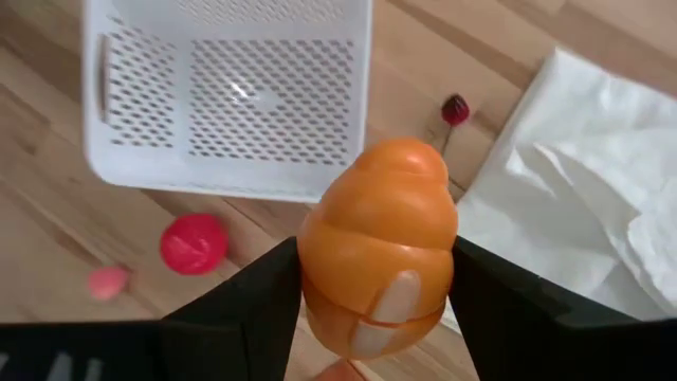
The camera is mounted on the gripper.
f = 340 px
**Question:** The orange toy at (379, 260) — depth?
**Answer:** 0.081 metres

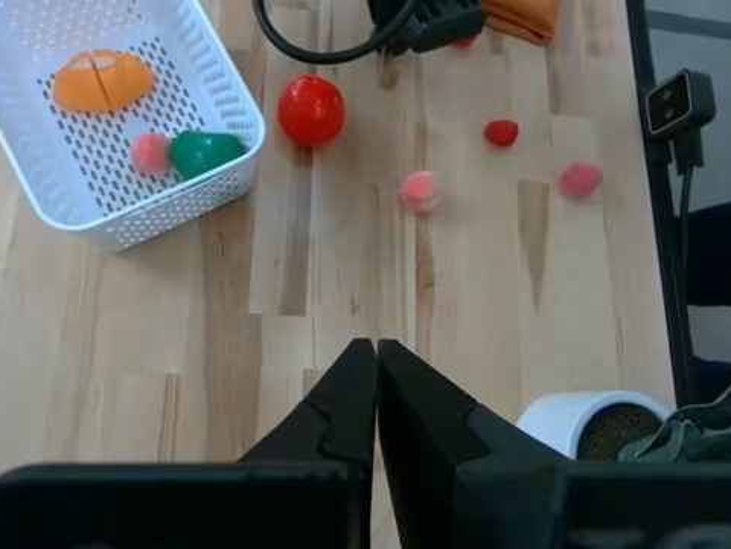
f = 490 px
**Question:** The spot at (209, 37) — depth?
**Answer:** 0.338 metres

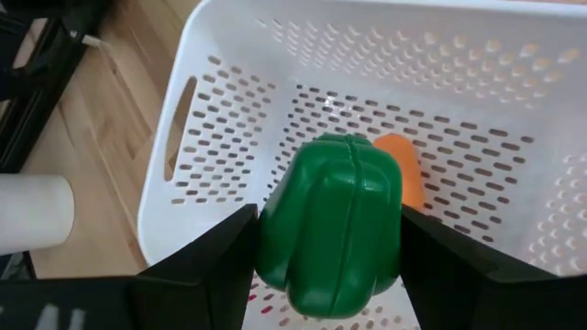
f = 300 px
**Question:** The white tub at (514, 83) — depth?
**Answer:** 0.127 metres

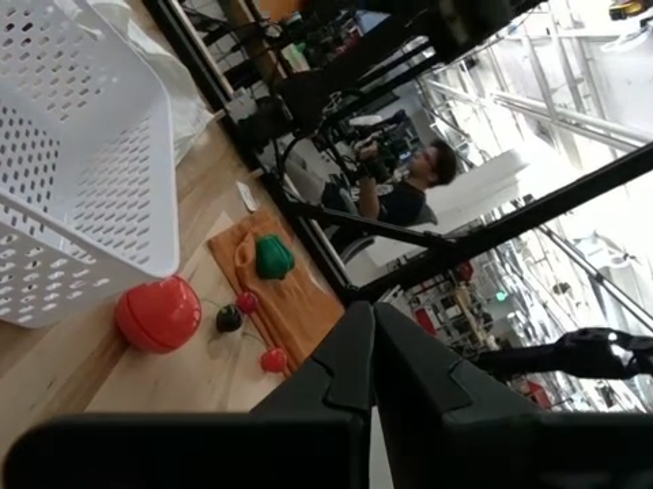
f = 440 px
**Question:** The spot at (147, 112) — depth?
**Answer:** 0.328 metres

